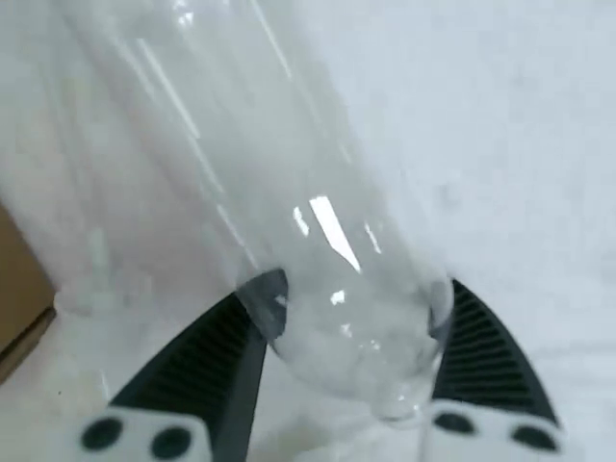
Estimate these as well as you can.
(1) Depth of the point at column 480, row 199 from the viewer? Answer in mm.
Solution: 129 millimeters
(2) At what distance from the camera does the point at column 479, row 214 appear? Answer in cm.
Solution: 13 centimeters
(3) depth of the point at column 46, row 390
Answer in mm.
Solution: 155 millimeters
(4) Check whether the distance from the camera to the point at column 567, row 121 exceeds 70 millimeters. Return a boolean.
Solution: true
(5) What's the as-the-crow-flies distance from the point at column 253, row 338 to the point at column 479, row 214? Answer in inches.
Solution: 3 inches
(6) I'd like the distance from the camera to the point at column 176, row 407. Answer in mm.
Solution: 92 millimeters
